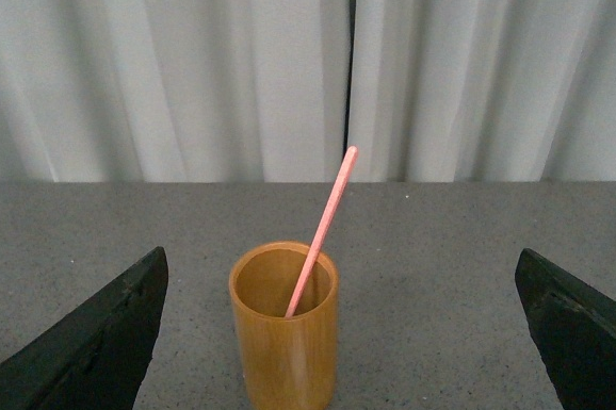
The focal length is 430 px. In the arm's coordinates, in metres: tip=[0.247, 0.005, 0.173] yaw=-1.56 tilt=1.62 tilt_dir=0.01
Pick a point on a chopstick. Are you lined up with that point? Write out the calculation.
Chopstick: pixel (322, 227)
Spot straight below the gripper: below the image
Gap right in the image ~ 0.006 m
Gap up in the image ~ 0.188 m
Image right, in the arm's axes = (cos(yaw), sin(yaw)) = (cos(-1.56), sin(-1.56)) = (0.011, -1.000)
Image up, in the arm's axes = (-sin(yaw), cos(yaw)) = (1.000, 0.011)
Move = gap right * image right + gap up * image up = 0.006 * (0.011, -1.000) + 0.188 * (1.000, 0.011) = (0.188, -0.004) m
New position = tip + move = (0.247, 0.005) + (0.188, -0.004) = (0.435, 0.001) m
Length of the move = sqrt(0.188**2 + (-0.004)**2) = 0.188 m
Lined up (within 0.02 m)? 0.188 >= 0.02, so no
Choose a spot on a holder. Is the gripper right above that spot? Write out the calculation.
Holder: pixel (285, 329)
Spot straight below the gripper: below the image
Gap right in the image ~ -0.022 m
Gap up in the image ~ 0.123 m
Image right, in the arm's axes = (cos(yaw), sin(yaw)) = (cos(-1.56), sin(-1.56)) = (0.011, -1.000)
Image up, in the arm's axes = (-sin(yaw), cos(yaw)) = (1.000, 0.011)
Move = gap right * image right + gap up * image up = -0.022 * (0.011, -1.000) + 0.123 * (1.000, 0.011) = (0.123, 0.023) m
New position = tip + move = (0.247, 0.005) + (0.123, 0.023) = (0.370, 0.028) m
Length of the move = sqrt(0.123**2 + 0.023**2) = 0.125 m
Lined up (within 0.02 m)? 0.125 >= 0.02, so no
